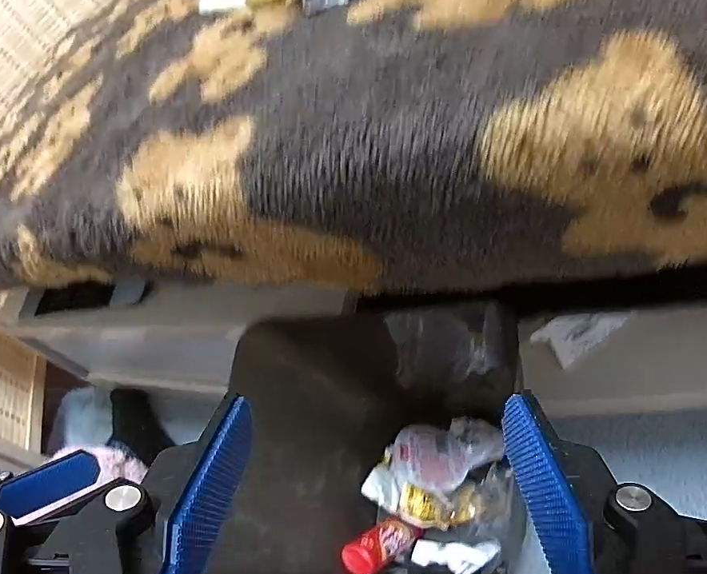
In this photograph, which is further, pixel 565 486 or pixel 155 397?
pixel 155 397

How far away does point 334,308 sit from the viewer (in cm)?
34.0

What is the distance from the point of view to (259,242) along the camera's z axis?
0.20 m

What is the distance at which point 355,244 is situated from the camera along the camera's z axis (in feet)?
0.62

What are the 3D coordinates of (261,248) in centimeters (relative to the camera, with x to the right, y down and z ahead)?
(-3.9, -1.6, 20.7)

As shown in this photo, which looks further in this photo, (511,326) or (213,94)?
(511,326)

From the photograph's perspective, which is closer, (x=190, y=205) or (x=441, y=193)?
(x=441, y=193)

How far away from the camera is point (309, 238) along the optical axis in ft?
0.63

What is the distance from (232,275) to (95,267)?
92 millimetres

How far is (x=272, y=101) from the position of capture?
0.603 ft

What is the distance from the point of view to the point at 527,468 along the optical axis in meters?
0.10

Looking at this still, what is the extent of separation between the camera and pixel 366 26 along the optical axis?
18.6cm

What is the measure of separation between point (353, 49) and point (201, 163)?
0.07m

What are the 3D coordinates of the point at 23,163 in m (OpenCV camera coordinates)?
(-0.279, -0.102, 0.338)

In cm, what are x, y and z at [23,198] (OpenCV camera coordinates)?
(-23.2, -6.1, 28.5)

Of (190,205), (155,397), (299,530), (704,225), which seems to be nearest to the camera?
(704,225)

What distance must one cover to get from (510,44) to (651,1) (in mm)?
55

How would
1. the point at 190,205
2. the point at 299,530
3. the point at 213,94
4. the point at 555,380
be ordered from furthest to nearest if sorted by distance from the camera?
the point at 555,380 → the point at 299,530 → the point at 213,94 → the point at 190,205

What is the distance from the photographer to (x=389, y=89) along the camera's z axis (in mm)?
155

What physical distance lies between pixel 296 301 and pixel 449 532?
251 mm

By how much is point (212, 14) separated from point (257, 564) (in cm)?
39.6

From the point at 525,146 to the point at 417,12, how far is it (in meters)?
0.09

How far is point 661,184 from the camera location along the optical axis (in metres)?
0.13
